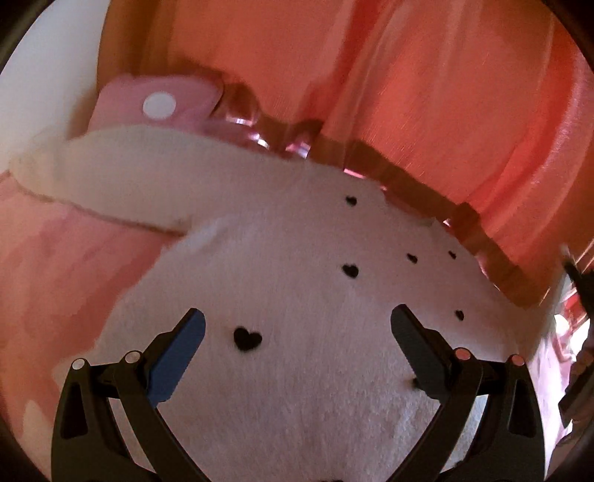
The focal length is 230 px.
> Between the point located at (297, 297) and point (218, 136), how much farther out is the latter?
Approximately 11.6 centimetres.
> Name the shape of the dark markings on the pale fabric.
Hearts
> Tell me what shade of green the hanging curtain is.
The curtain isn't green; it is orange-red.
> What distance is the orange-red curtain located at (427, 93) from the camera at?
Looks like 23.8 centimetres.
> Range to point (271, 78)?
Depth: 28.2 centimetres.
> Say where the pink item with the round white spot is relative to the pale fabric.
Behind its upper left part
